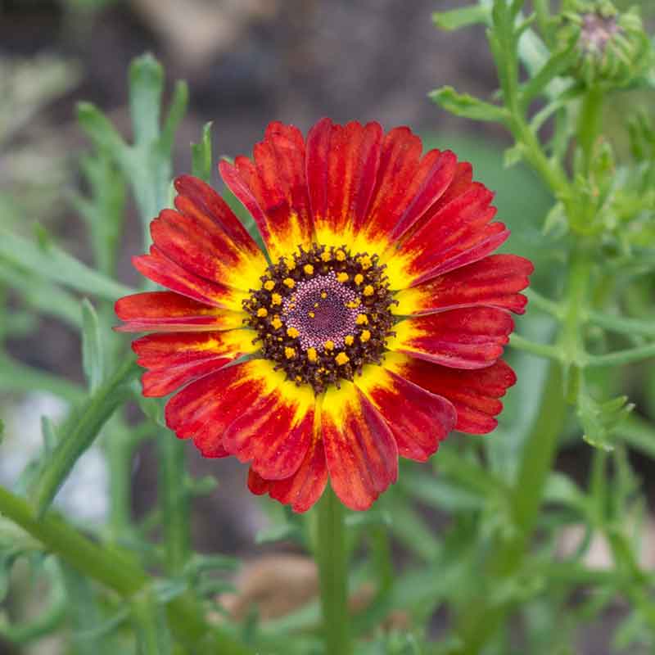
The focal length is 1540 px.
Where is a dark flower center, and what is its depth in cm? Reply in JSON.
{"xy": [322, 313], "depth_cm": 24.2}
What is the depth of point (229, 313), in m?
0.237
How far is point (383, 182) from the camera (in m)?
0.233
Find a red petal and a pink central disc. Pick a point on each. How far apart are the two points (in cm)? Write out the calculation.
Red petal: at (274, 189), depth ≈ 23.2 cm
Pink central disc: at (321, 311), depth ≈ 24.3 cm
Offset across the image ≈ 2.0 cm
Depth offset = 24.3 - 23.2 = 1.1 cm
Total distance = sqrt(offset across the image^2 + depth offset^2) = sqrt(2.0^2 + 1.1^2) = 2.3 cm
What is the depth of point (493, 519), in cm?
30.4
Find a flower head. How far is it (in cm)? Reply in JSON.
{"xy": [329, 309], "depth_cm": 24.3}
